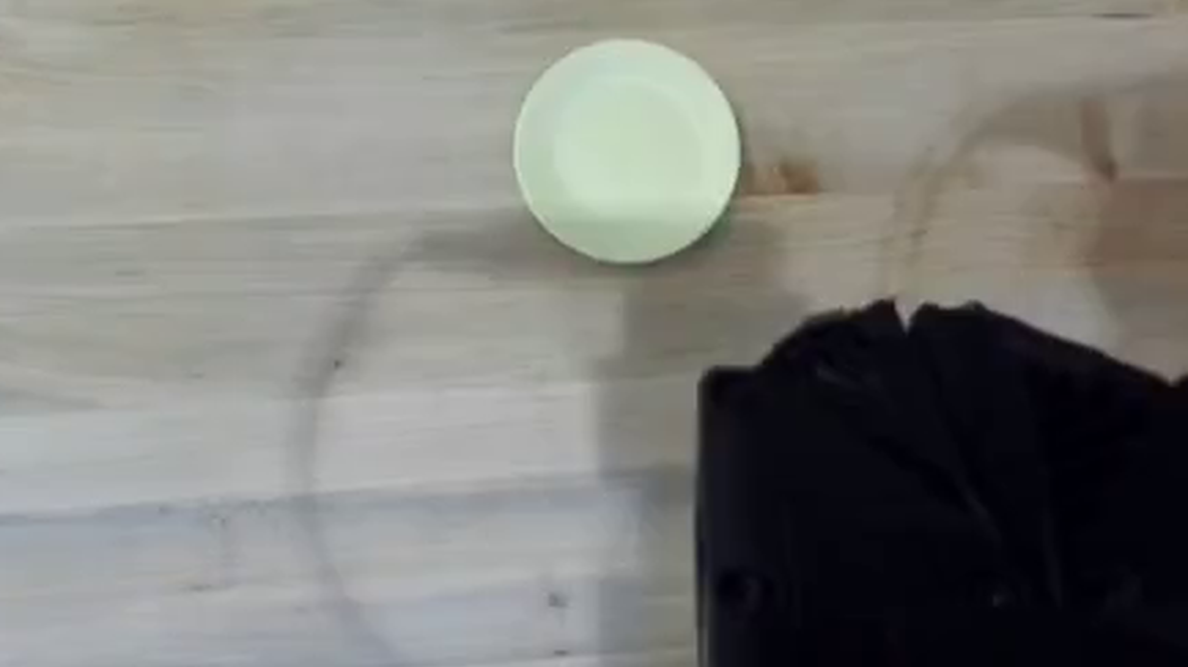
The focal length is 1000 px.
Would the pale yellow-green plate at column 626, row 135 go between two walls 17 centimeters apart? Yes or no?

yes

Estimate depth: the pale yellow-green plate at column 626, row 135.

It's about 0.514 meters away.

